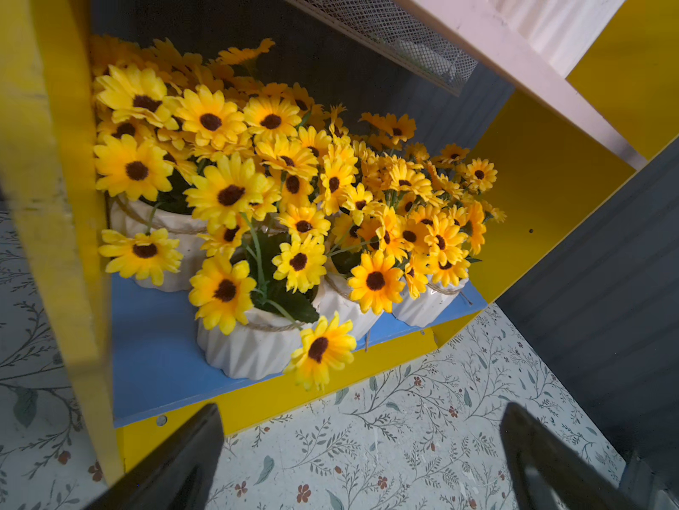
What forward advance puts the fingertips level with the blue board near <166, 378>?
About 8.7 cm, forward only.
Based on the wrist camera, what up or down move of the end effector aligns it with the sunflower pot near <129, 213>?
The sunflower pot near <129, 213> is 2.0 cm up.
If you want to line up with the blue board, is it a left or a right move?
Left, as far as I can tell.
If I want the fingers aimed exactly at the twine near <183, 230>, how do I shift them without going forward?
13.5 cm to the left and 0.5 cm up.
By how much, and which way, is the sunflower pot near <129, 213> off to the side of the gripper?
I'd say 16.5 cm to the left.
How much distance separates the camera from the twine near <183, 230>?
It's about 21.7 cm away.
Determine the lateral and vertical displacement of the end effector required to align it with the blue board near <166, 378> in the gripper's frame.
Move the gripper 14.3 cm to the left and 8.2 cm down.
